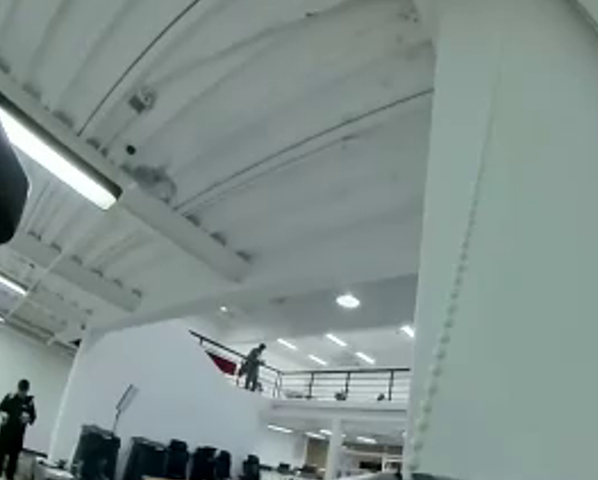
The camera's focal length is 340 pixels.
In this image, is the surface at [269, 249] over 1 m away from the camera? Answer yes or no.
yes
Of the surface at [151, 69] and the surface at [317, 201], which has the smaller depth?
surface at [151, 69]
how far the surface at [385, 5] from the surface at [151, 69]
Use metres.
0.98
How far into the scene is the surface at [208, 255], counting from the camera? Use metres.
2.37
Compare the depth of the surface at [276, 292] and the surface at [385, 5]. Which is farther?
surface at [276, 292]
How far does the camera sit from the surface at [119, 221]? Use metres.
2.53
